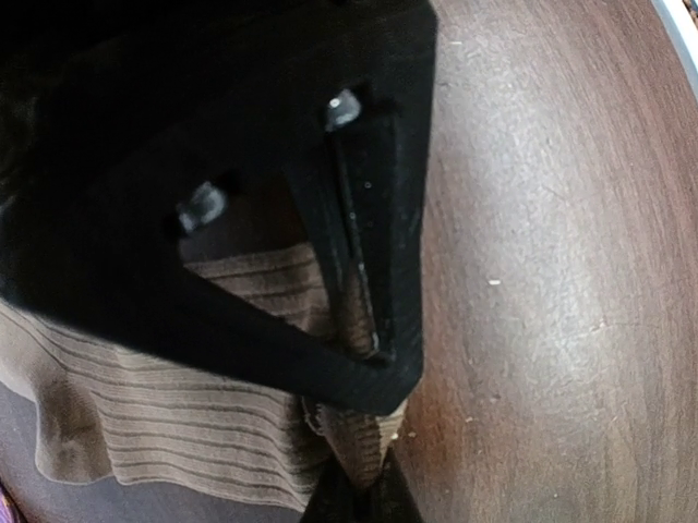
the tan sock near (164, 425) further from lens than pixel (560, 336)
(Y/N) Y.
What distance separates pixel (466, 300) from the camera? Roughly 9.0cm.
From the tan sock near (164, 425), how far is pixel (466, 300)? Roughly 10.7cm.
